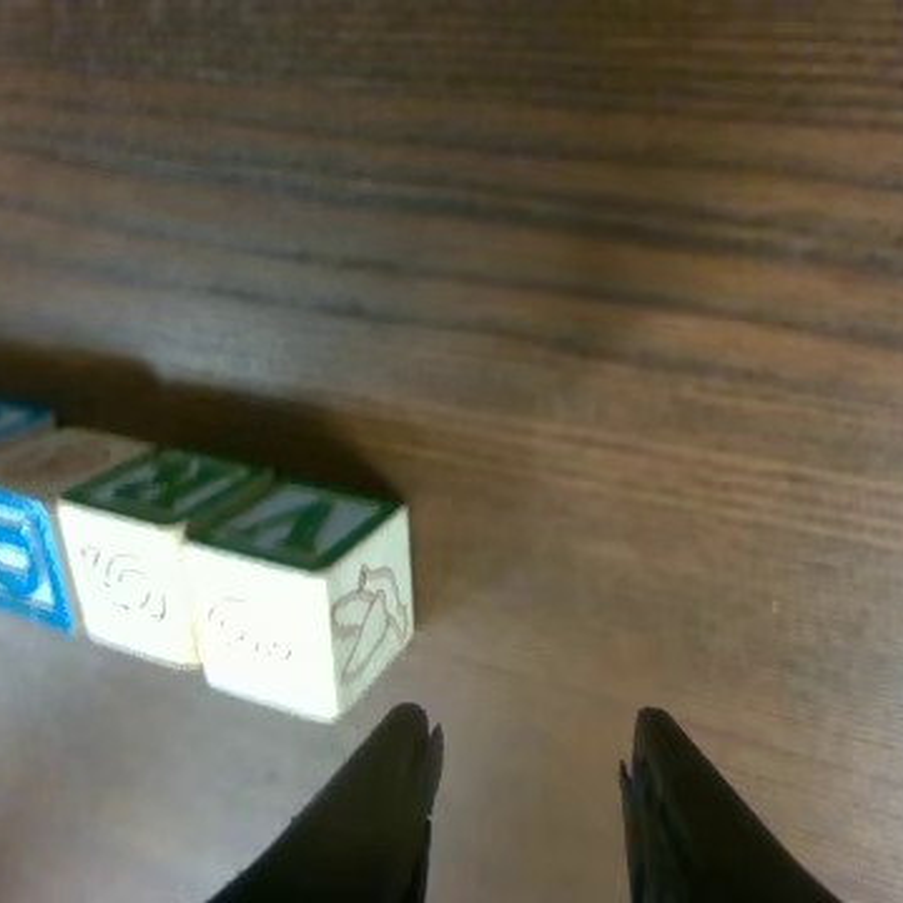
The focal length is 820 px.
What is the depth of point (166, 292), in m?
0.163
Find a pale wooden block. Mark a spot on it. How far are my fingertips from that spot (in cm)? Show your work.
Where the fingertips would meet: pixel (523, 747), depth ≈ 9.5 cm
Pale wooden block: pixel (126, 515), depth ≈ 14.7 cm
Forward = object depth − fingertip depth = 14.7 − 9.5 = 5.2 cm
Right of the fingertips ≈ -7.2 cm
Down from the fingertips ≈ -2.3 cm
Distance = √(forward² + right² + down²) = √(5.2² + (-7.2)² + (-2.3)²) = 9.2 cm
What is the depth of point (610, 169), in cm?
12.2
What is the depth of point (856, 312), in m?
0.115
